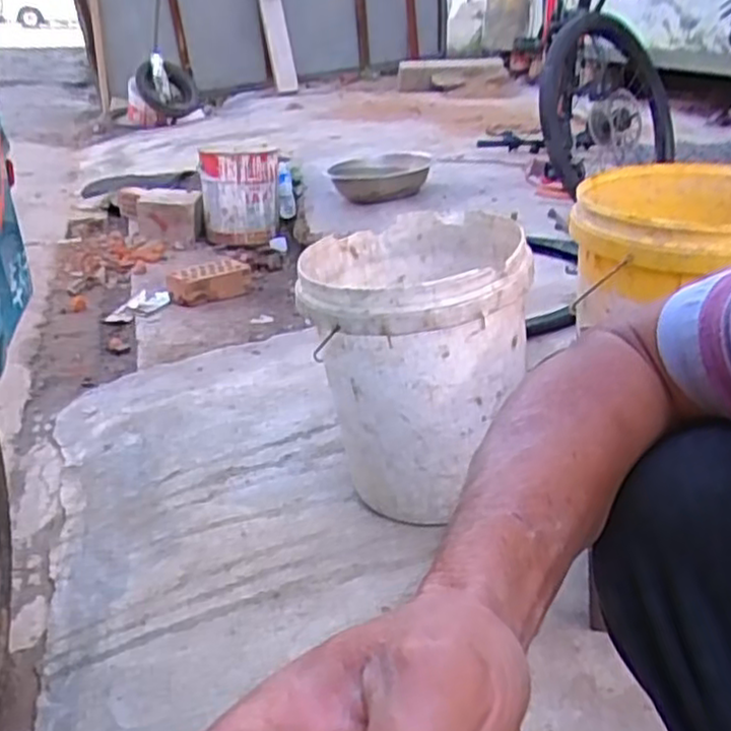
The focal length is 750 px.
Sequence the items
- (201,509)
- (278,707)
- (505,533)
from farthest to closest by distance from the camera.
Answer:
(201,509)
(505,533)
(278,707)

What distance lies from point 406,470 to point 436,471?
3.9 centimetres

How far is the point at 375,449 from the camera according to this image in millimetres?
977

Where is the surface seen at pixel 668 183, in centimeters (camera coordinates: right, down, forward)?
(42.0, -25.2, 104.1)

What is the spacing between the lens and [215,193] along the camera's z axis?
2459 millimetres

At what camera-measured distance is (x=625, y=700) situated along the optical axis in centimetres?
74.3

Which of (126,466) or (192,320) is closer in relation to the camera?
(126,466)

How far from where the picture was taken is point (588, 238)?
3.008 ft

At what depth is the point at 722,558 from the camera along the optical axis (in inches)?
12.60

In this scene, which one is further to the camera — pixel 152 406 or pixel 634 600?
pixel 152 406

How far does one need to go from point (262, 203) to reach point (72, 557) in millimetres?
1620

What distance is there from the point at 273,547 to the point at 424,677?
34.03 inches

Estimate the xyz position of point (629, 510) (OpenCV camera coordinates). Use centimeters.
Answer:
(12.7, 6.9, 36.0)

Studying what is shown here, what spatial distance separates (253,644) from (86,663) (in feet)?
0.72

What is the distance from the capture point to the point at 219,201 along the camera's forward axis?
2.47 metres

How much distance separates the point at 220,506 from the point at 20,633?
31.3cm

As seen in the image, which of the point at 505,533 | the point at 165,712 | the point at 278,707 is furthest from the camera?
the point at 165,712

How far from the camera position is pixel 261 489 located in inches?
45.32

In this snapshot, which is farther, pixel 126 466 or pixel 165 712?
pixel 126 466

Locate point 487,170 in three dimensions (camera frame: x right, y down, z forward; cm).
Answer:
(40.1, -64.1, 246.5)

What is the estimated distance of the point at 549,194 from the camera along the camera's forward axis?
2.20m

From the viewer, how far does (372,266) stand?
1108 millimetres

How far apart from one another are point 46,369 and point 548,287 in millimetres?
1163
